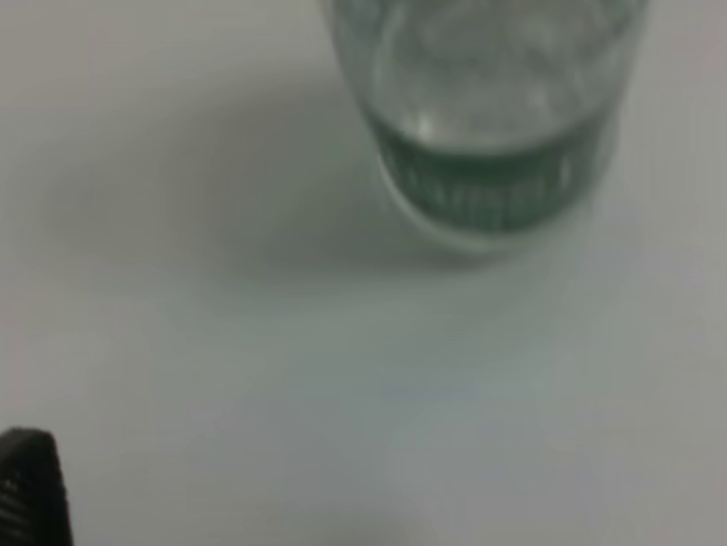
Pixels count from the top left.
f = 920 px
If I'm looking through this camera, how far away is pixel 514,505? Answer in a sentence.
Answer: Pixel 514,505 is at a depth of 21.6 centimetres.
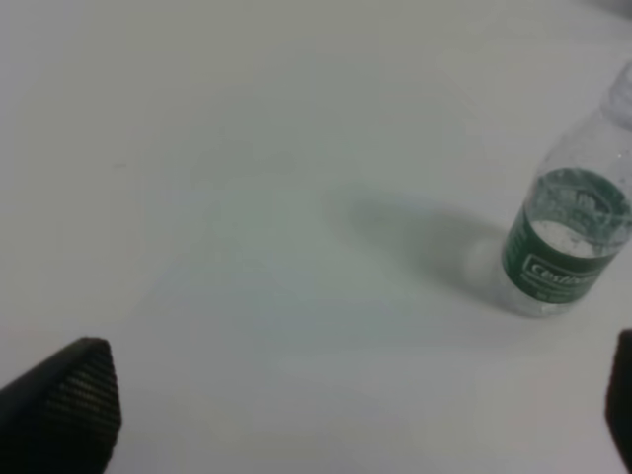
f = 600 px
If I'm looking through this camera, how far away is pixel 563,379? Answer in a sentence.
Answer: Pixel 563,379 is at a depth of 36.4 centimetres.
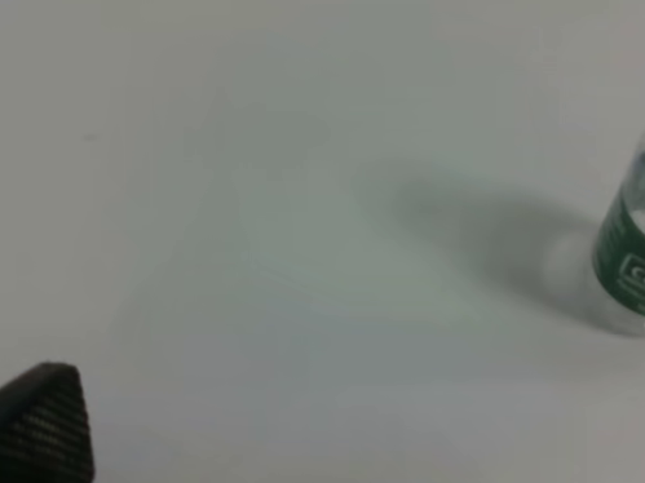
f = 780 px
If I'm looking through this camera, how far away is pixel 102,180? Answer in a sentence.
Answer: Pixel 102,180 is at a depth of 46.4 centimetres.
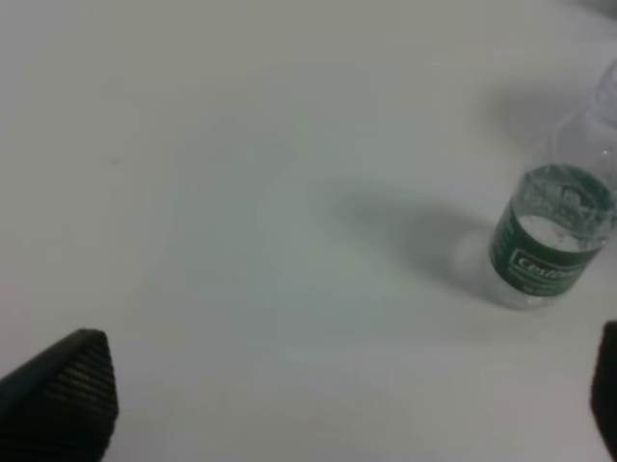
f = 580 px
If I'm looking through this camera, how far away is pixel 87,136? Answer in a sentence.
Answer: Pixel 87,136 is at a depth of 49.9 centimetres.
